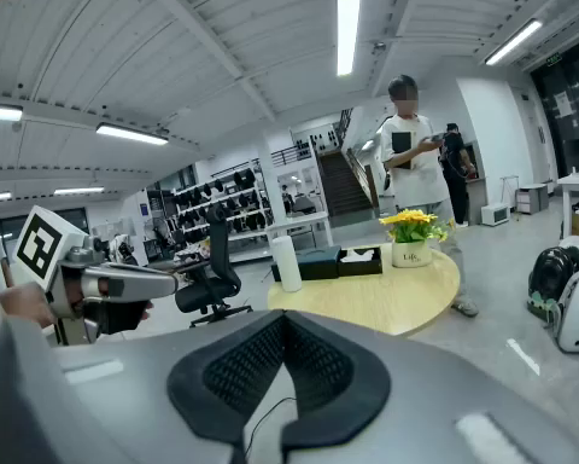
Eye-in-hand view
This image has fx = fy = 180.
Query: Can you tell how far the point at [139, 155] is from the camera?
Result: ~309.5 centimetres
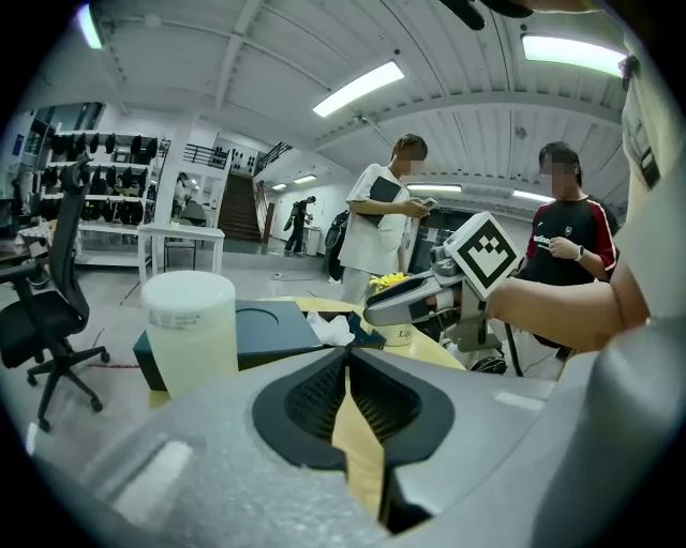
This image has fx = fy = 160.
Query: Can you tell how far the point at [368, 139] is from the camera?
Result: ~240.0 centimetres
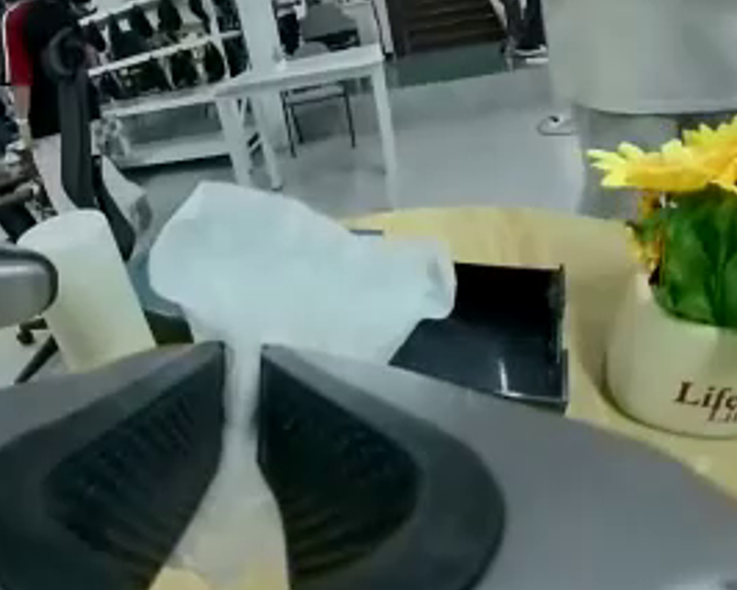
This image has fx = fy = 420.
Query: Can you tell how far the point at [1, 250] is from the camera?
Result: ~13.6 centimetres
